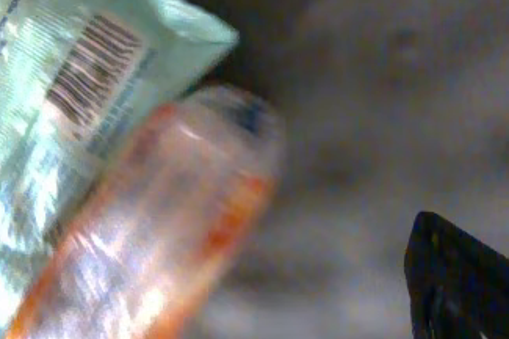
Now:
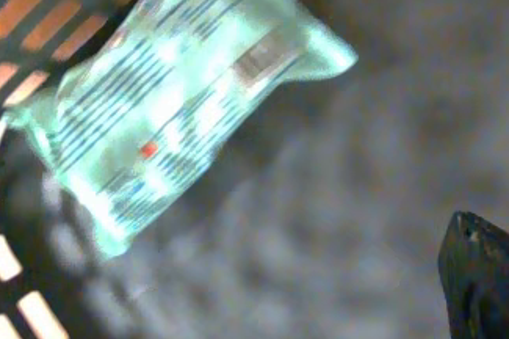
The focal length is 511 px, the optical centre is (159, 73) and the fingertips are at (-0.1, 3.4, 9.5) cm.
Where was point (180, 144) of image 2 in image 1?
[11, 232]
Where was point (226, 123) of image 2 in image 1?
[69, 186]
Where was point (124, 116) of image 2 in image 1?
out of view
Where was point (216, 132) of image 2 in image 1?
[56, 201]
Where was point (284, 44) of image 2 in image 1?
[120, 33]
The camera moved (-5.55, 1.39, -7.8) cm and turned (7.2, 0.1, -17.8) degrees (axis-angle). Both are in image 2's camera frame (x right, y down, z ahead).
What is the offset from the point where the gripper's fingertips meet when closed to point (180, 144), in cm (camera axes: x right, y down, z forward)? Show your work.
In image 1: (11, 232)
Lens distortion: small
With the camera's turn undone = (11, 232) rotated by (-7.2, -0.1, 17.8) degrees = (-50, 248)
Shift in x = -50 - 180 = -230 px
Pixels from centre = -50 - 159 = -209 px
Depth = (focal length * move right - pixels from centre * move ahead) / shift = (511 * (-5.55) - (-209) * (-7.8)) / (-230) = (-2836.05 - 1630.2) / (-230) = -4466.25 / (-230) = 19.4 cm
Right of the camera = (x - centre x) * depth / focal length = (180 - 159) * 19.4 / 511 = 0.8 cm
Down from the camera = (y - centre y) * depth / focal length = (144 - 73) * 19.4 / 511 = 2.7 cm
From the fingertips = (right, down, depth) - fingertips = (0.8, 2.7, 19.4) - (-0.1, 3.4, 9.5) = (0.9, -0.7, 9.9) cm
Between the fingers? no
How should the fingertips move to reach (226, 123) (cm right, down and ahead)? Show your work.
In image 1: (69, 186)
Lens distortion: small
With the camera's turn undone = (69, 186) rotated by (-7.2, -0.1, 17.8) degrees = (24, 220)
Shift in x = 24 - 226 = -202 px
Pixels from centre = 24 - 159 = -135 px
Depth = (focal length * move right - pixels from centre * move ahead) / shift = (511 * (-5.55) - (-135) * (-7.8)) / (-202) = (-2836.05 - 1053) / (-202) = -3889.05 / (-202) = 19.3 cm
Right of the camera = (x - centre x) * depth / focal length = (226 - 159) * 19.3 / 511 = 2.5 cm
Down from the camera = (y - centre y) * depth / focal length = (123 - 73) * 19.3 / 511 = 1.9 cm
From the fingertips = (right, down, depth) - fingertips = (2.5, 1.9, 19.3) - (-0.1, 3.4, 9.5) = (2.6, -1.5, 9.8) cm
Between the fingers? no
